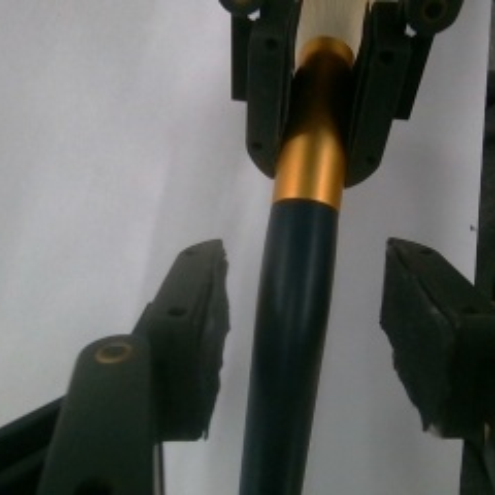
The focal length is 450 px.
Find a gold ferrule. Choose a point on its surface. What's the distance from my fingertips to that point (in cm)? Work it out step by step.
Where the fingertips would meet: at (300, 277), depth ≈ 11.4 cm
Gold ferrule: at (312, 159), depth ≈ 10.6 cm
Forward = object depth - fingertip depth = 10.6 - 11.4 = -0.8 cm
Right of the fingertips ≈ 0.2 cm
Down from the fingertips ≈ -2.8 cm
Total distance = sqrt(forward^2 + right^2 + down^2) = sqrt((-0.8)^2 + 0.2^2 + (-2.8)^2) = 2.9 cm
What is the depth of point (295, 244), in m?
0.101
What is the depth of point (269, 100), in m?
0.105
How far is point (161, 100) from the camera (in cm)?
17.4
